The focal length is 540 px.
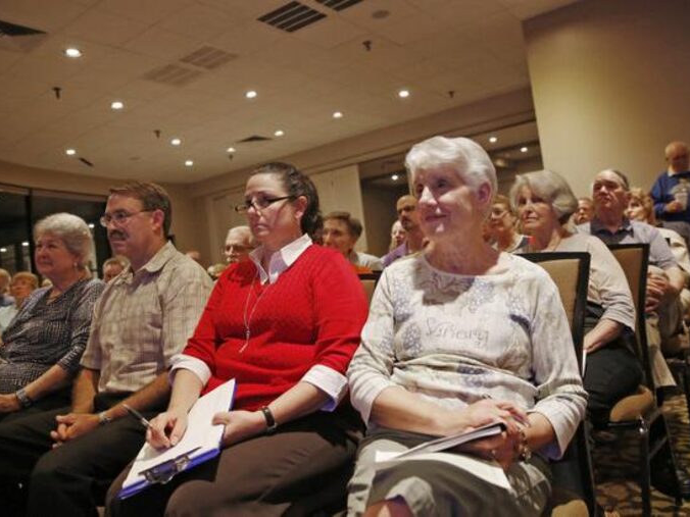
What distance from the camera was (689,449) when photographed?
2424 millimetres

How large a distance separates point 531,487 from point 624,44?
5.55 m

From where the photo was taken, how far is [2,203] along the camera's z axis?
362 inches

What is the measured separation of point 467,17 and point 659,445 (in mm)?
4811

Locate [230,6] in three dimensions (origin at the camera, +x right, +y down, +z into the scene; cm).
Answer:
(-102, -224, 478)

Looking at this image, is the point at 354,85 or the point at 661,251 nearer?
the point at 661,251

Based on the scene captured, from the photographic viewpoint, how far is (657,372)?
84.1 inches

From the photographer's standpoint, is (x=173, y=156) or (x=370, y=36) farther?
(x=173, y=156)

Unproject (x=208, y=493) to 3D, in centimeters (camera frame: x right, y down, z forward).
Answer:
(-30, 52, 118)

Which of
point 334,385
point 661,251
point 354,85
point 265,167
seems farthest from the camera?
point 354,85

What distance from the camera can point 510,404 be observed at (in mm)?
1087

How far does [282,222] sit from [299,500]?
79 cm

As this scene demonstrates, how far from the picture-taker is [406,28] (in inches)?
222

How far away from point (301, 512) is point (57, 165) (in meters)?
9.50

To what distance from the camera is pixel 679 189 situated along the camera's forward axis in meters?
4.91

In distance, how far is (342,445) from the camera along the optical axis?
1383 mm

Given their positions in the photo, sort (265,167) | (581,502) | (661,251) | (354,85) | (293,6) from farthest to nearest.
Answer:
1. (354,85)
2. (293,6)
3. (661,251)
4. (265,167)
5. (581,502)

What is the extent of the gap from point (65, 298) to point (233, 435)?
53.5 inches

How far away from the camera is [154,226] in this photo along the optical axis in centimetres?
204

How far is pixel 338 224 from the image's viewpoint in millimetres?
3711

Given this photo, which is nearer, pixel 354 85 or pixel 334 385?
pixel 334 385

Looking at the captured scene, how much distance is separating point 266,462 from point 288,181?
0.84 meters

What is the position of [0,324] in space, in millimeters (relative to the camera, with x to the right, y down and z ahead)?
(-2877, 554, 4459)
